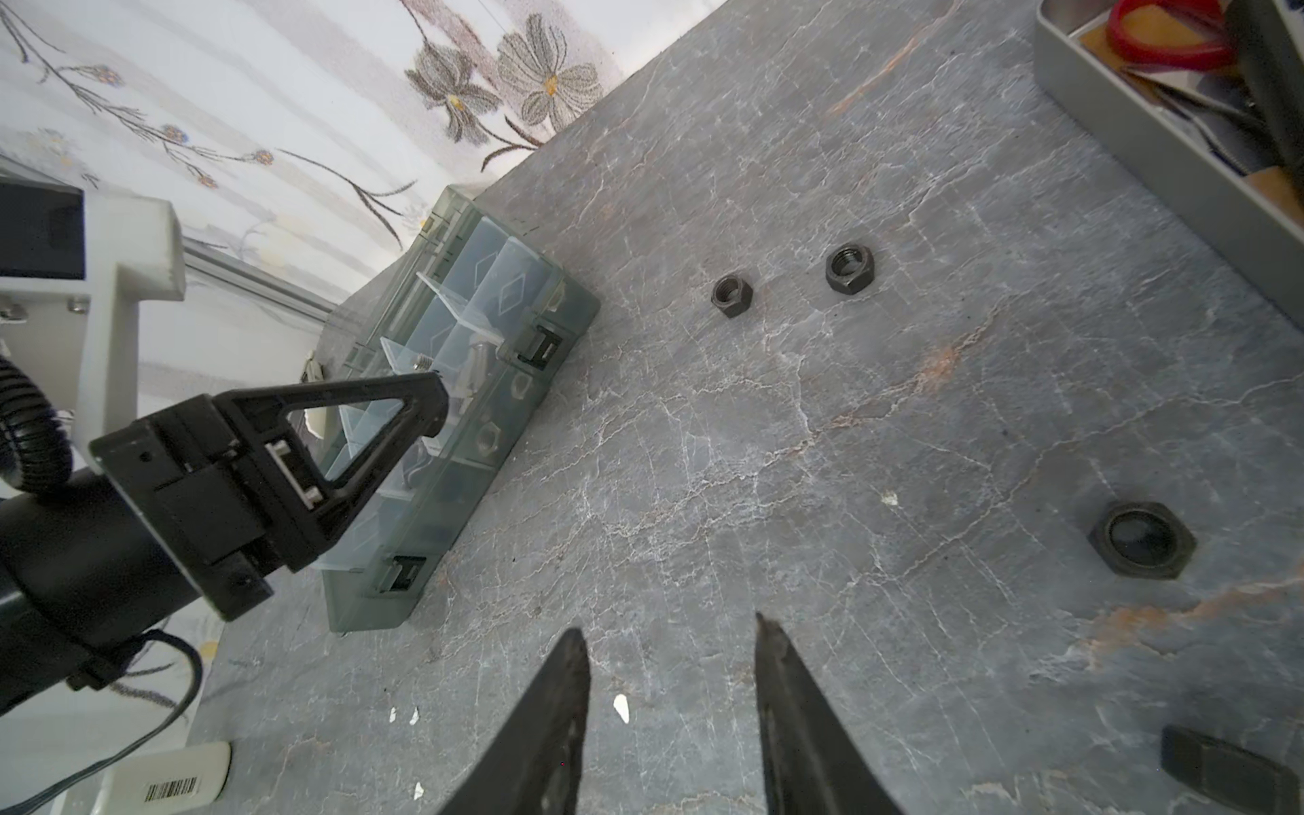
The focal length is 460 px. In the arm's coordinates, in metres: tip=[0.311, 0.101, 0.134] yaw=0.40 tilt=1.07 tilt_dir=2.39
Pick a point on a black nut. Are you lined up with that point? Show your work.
Black nut: pixel (1143, 541)
Going straight down, the gripper lands at: (850, 645)
Error right in the picture ≈ 0.095 m
Error up in the picture ≈ 0.027 m
Picture right, in the arm's axes = (cos(yaw), sin(yaw)) = (cos(0.40), sin(0.40)) = (0.921, 0.389)
Picture up, in the arm's axes = (-sin(yaw), cos(yaw)) = (-0.389, 0.921)
Move = error right × picture right + error up × picture up = 0.095 × (0.921, 0.389) + 0.027 × (-0.389, 0.921) = (0.077, 0.062) m
New position = tip + move = (0.311, 0.101) + (0.077, 0.062) = (0.388, 0.163) m
Distance to move = √(0.077² + 0.062²) = 0.099 m
Lined up (within 0.02 m)? 0.099 ≥ 0.02, so no
